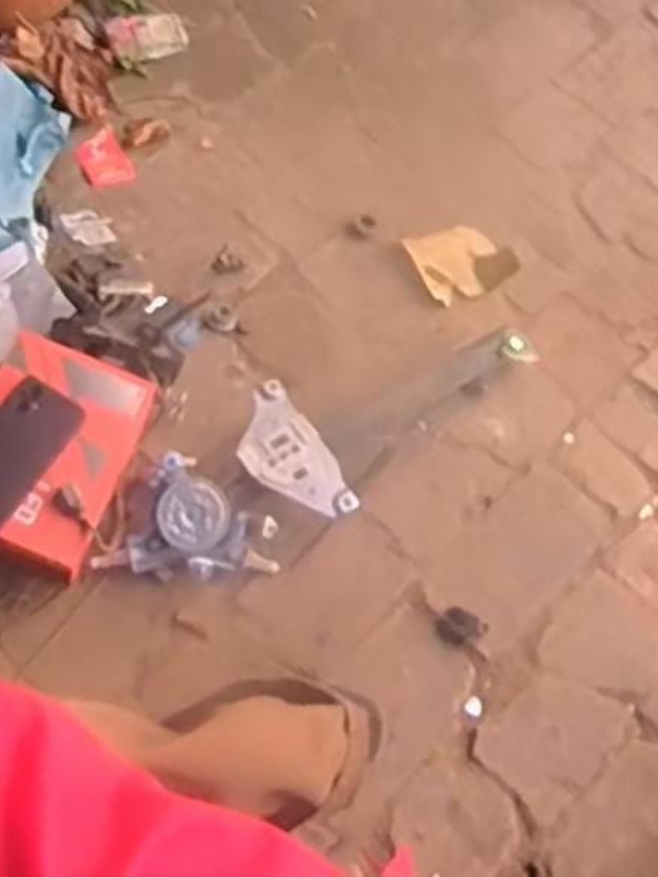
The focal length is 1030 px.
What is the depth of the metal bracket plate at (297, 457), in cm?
108.7
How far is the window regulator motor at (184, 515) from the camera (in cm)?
103.6
